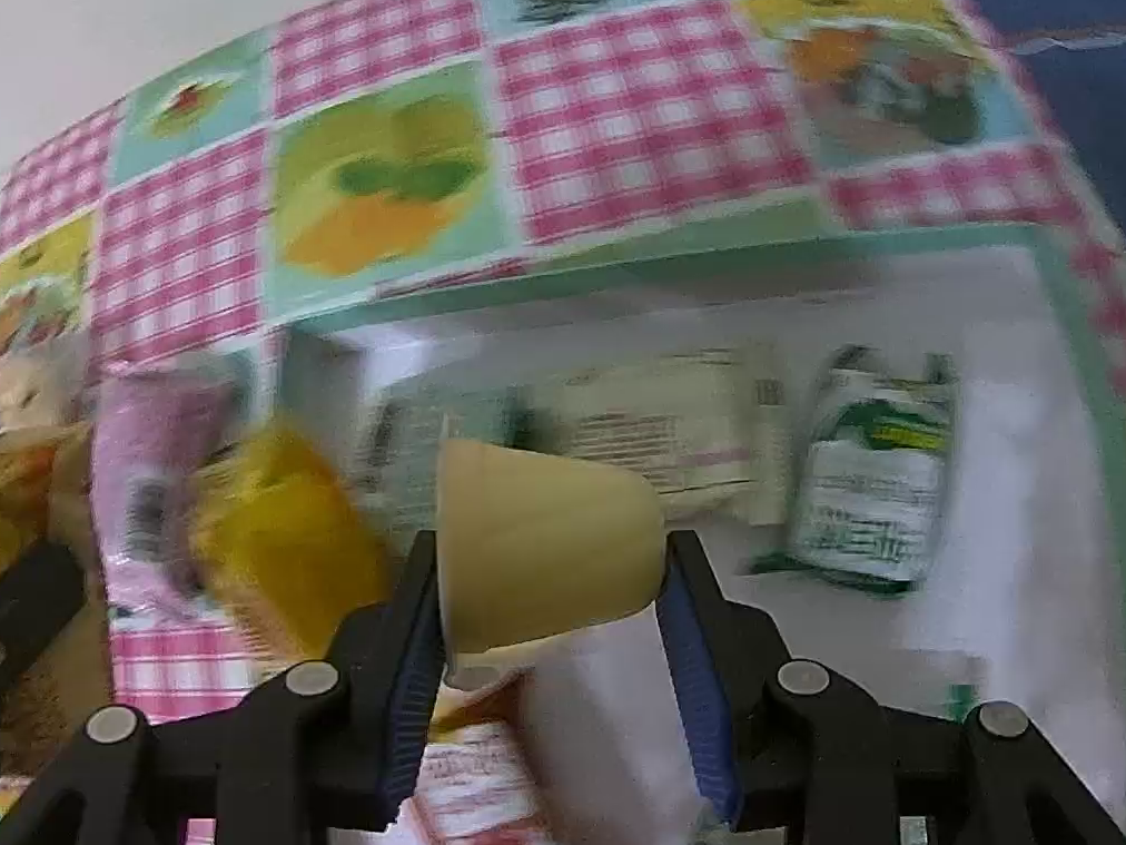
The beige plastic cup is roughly 0.037 meters across.
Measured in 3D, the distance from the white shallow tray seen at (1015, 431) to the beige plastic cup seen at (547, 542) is 0.187 meters.
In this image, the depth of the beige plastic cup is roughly 0.106 meters.
